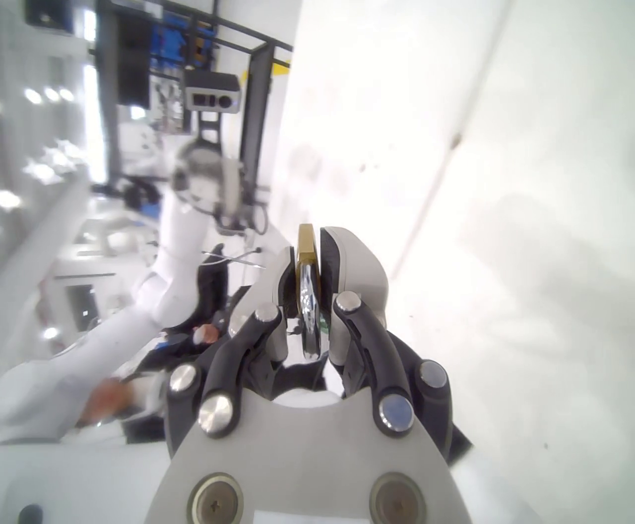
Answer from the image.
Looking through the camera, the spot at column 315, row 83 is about 41 centimeters away.
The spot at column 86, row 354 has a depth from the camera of 40 centimeters.
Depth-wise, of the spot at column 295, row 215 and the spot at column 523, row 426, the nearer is the spot at column 523, row 426.
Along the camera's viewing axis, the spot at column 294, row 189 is 51 centimeters out.
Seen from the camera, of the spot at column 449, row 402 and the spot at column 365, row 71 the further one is the spot at column 365, row 71.
